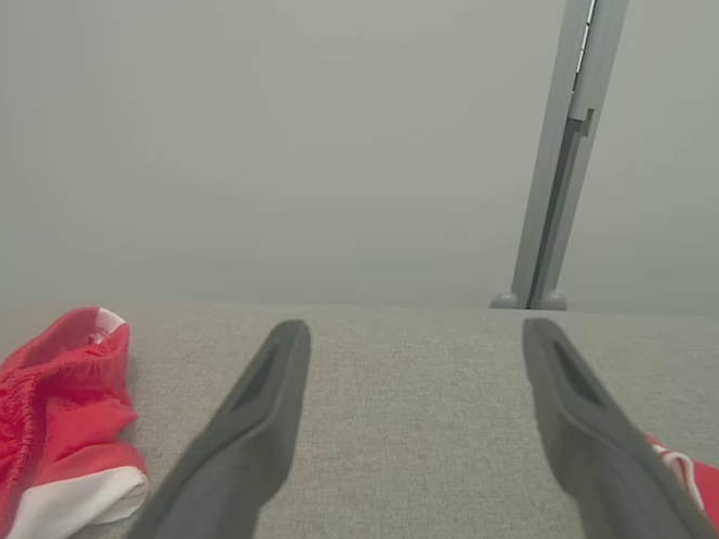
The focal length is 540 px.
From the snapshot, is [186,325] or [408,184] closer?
[186,325]

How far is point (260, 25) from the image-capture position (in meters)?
0.612

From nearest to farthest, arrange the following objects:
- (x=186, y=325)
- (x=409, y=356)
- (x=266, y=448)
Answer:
(x=266, y=448)
(x=409, y=356)
(x=186, y=325)

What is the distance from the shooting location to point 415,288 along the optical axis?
0.732 metres

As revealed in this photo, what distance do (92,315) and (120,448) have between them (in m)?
0.120

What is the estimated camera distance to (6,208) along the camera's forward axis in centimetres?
69.9

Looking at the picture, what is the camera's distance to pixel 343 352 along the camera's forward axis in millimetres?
350

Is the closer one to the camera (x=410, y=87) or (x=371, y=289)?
(x=410, y=87)

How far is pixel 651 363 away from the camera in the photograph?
1.129 feet

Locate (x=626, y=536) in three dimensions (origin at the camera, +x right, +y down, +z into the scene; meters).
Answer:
(0.033, 0.033, 0.060)

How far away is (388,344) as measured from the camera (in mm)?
363

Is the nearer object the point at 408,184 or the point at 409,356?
the point at 409,356

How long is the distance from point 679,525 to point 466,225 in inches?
25.63

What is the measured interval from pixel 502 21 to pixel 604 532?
634 millimetres

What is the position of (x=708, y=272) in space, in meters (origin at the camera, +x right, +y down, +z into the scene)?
(0.501, 0.003, 0.712)

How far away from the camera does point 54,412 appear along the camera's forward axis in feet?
0.792

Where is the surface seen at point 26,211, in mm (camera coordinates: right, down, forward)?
(-400, -70, 701)

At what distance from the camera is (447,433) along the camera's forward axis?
27.4 cm

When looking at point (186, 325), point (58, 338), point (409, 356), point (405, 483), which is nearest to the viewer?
point (405, 483)

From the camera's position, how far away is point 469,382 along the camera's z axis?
12.51 inches

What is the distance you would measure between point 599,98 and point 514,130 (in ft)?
0.362

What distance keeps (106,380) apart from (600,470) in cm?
25.5

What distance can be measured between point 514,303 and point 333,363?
459 mm
